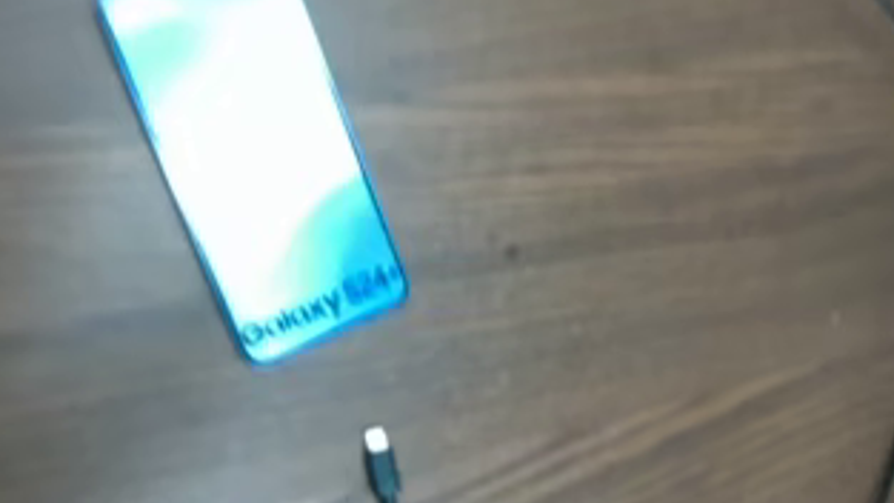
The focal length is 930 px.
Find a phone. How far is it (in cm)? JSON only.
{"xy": [209, 27], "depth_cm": 35.5}
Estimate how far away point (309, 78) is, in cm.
37.0
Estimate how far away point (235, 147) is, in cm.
36.2
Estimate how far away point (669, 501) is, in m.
0.464
